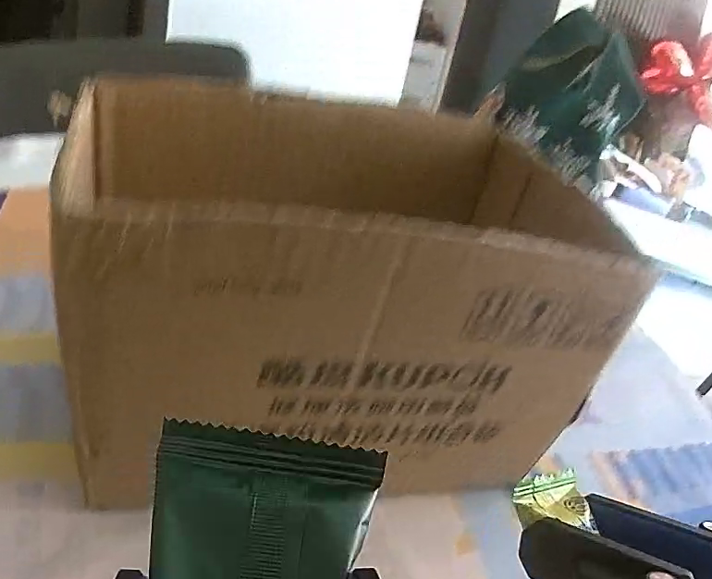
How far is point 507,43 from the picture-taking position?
3055mm

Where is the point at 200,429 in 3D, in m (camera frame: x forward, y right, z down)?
(0.118, -0.034, 0.030)

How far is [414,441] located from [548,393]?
0.06 meters

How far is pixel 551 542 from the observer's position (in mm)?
135

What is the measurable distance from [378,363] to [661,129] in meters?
2.75

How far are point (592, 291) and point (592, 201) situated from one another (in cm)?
7.3

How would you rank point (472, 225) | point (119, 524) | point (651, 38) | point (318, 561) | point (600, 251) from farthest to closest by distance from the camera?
point (651, 38) → point (472, 225) → point (600, 251) → point (119, 524) → point (318, 561)

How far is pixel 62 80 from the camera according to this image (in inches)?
22.29

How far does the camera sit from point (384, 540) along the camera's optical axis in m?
0.24

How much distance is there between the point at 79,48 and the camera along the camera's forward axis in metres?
0.57

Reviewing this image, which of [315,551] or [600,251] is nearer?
[315,551]

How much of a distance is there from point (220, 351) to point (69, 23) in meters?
1.50

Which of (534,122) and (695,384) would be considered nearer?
(534,122)

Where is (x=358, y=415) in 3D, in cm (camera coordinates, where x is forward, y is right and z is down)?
(21.1, 0.1, 4.7)

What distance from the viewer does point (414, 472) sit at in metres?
0.25

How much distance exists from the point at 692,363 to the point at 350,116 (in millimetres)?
2275

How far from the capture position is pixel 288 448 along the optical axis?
4.64 inches

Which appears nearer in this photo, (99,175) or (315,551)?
(315,551)

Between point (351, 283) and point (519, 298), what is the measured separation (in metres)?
0.06

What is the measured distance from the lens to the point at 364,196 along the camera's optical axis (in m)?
0.32

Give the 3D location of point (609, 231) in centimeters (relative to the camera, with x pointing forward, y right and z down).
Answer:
(24.5, 11.7, -3.2)

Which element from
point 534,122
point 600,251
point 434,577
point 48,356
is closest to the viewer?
point 434,577

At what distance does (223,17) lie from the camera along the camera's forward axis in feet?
3.90
